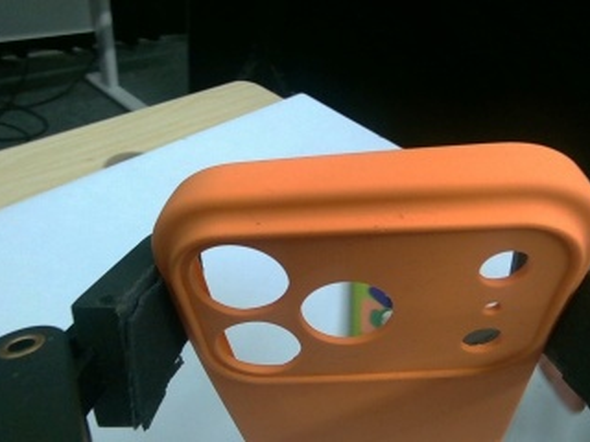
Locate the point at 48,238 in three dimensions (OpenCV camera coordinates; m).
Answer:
(-0.173, 0.012, 0.293)

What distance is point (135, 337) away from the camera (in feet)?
0.229

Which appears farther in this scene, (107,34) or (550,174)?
(107,34)

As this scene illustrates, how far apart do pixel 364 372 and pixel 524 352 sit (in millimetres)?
33

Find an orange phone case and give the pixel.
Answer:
(373, 297)

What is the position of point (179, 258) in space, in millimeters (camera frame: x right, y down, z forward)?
(-19, 6, 69)

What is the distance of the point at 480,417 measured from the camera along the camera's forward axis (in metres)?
0.094

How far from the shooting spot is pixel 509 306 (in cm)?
7.1

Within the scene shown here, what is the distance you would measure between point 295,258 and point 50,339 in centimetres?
4.1

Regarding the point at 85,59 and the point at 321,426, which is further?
the point at 85,59

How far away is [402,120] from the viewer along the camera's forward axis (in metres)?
1.119

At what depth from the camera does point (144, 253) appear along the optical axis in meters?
0.081

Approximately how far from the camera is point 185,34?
241.1cm

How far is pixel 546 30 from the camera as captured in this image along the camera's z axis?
0.741 meters

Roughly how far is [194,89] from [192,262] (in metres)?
1.648

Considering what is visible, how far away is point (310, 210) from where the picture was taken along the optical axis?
0.203 feet

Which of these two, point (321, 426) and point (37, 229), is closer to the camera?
point (321, 426)
